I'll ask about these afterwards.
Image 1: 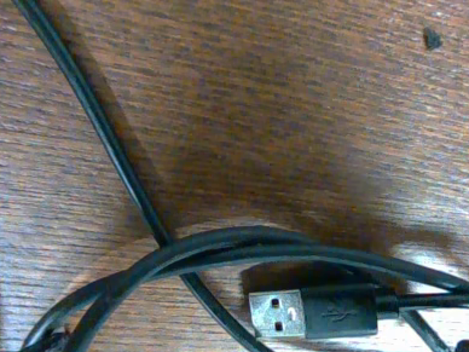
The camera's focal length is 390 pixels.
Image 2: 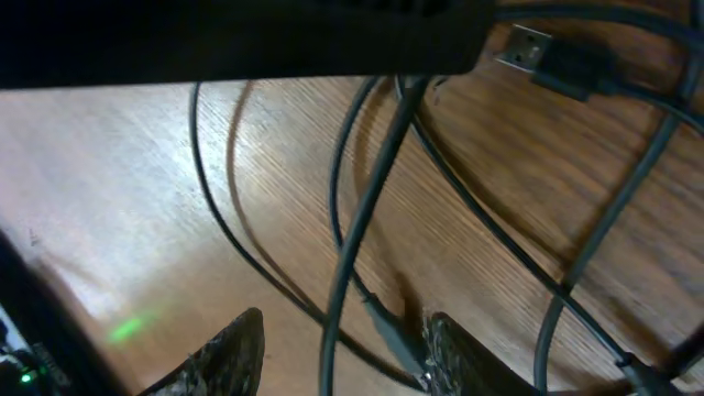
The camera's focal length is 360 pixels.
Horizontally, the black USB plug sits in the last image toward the right.
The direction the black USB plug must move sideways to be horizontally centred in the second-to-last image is left.
